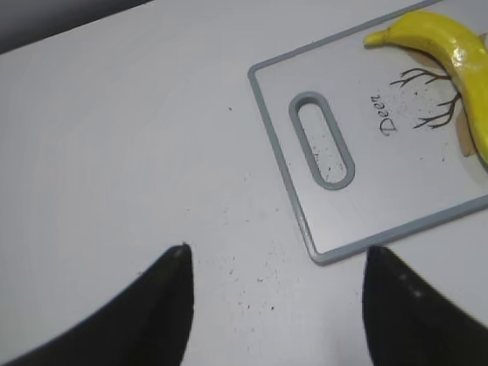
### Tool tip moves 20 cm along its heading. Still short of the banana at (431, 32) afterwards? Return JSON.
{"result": true}

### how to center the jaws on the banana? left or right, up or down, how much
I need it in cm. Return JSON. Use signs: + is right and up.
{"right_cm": 14.8, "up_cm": 4.5}

